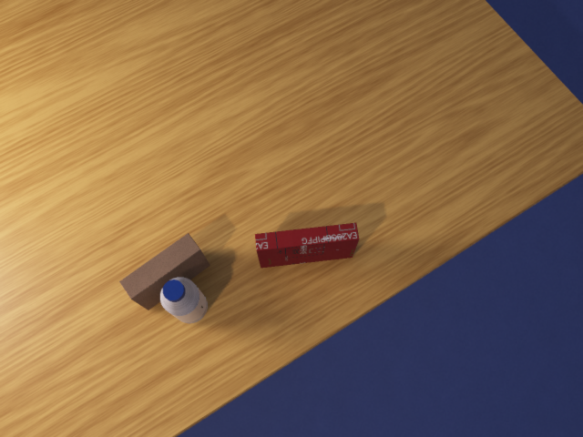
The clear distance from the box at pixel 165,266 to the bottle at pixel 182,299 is 1cm.
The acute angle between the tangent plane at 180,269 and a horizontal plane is 89 deg.
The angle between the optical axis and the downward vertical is 19 deg.
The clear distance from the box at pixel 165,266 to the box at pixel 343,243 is 8cm.
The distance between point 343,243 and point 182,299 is 25cm.
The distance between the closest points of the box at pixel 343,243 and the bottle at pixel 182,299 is 10cm.
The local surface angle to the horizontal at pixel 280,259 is 90 deg.
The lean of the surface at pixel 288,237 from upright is 90 deg.
